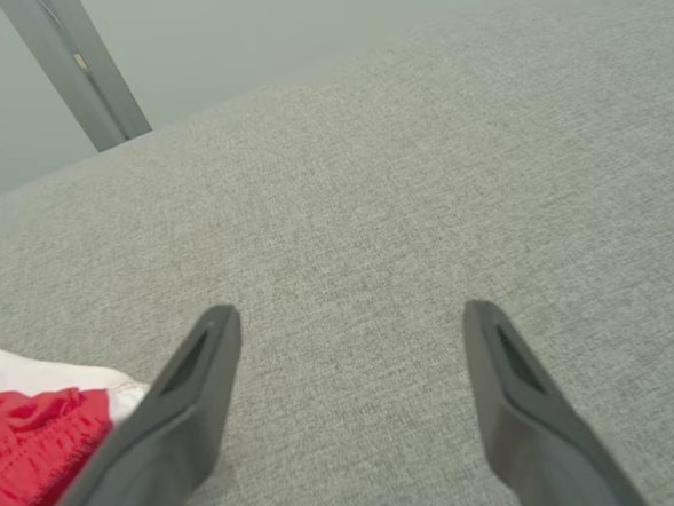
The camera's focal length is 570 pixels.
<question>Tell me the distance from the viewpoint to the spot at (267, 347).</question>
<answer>Estimated at 0.203 meters.</answer>
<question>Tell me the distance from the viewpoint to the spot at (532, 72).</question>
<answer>Estimated at 0.302 meters.</answer>
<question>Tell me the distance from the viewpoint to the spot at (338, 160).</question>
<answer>Estimated at 0.285 meters.</answer>
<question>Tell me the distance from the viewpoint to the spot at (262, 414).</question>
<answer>Estimated at 0.182 meters.</answer>
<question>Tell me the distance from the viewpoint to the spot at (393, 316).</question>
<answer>Estimated at 0.199 meters.</answer>
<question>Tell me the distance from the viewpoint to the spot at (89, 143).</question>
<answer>Estimated at 0.710 meters.</answer>
